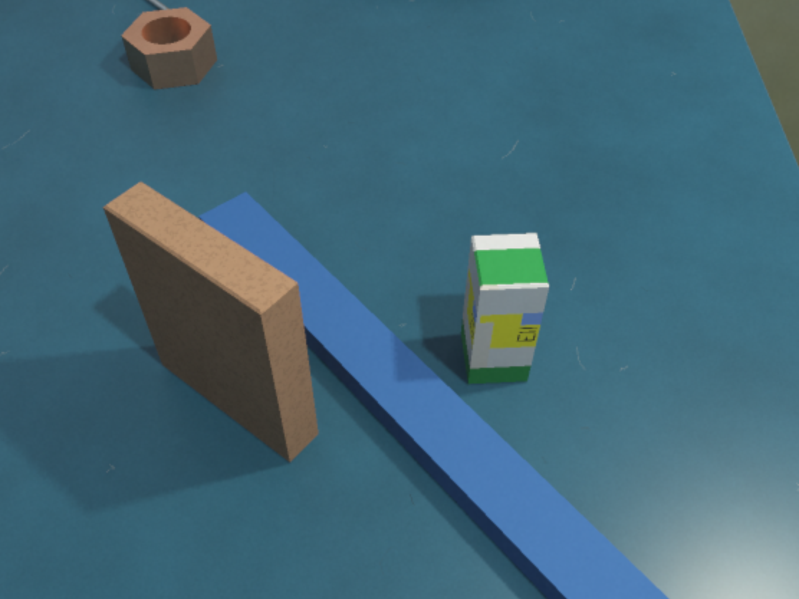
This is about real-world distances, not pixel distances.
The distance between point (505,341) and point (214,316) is 10 centimetres.
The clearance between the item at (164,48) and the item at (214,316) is 16 centimetres.
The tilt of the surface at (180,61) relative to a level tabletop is 90°.
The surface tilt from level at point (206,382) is 90°.
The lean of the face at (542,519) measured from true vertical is 90°.
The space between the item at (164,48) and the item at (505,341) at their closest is 20 centimetres.
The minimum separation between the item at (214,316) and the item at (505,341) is 6 centimetres.
